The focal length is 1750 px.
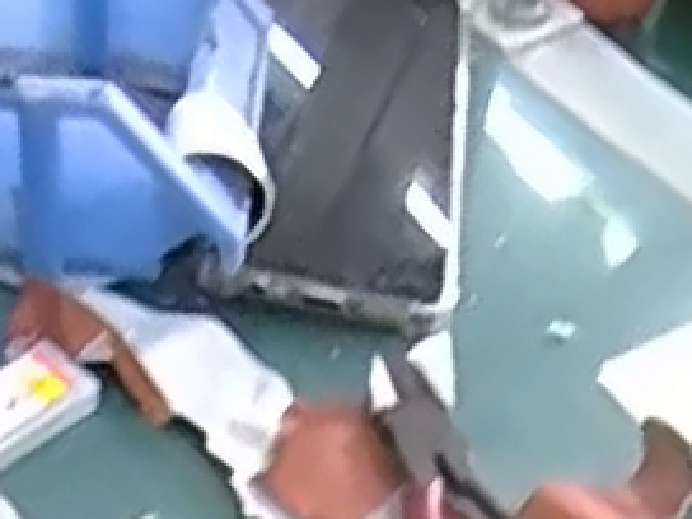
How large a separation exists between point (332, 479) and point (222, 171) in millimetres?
99

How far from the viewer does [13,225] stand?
1.730 feet

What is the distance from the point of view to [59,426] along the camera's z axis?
0.49m

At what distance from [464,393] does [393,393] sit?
0.071ft

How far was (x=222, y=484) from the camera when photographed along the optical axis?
19.03 inches

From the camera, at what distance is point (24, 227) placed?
1.728 ft

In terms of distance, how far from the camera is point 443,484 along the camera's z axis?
1.578 feet

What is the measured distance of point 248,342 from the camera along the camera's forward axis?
0.52m

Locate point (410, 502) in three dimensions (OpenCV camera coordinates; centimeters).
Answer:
(1.8, 6.6, 47.7)

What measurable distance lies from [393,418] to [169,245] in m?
0.09

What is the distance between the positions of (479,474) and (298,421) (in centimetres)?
5.3

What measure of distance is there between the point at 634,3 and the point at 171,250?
252mm

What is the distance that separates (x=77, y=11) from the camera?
1.972ft

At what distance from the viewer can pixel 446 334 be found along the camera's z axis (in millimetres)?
531

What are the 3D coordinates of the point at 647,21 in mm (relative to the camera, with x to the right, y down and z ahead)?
(119, -94, 729)

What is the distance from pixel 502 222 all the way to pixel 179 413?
0.14 m

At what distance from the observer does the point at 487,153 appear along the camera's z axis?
0.60 meters

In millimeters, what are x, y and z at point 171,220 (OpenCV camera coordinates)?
(-52, -12, 521)
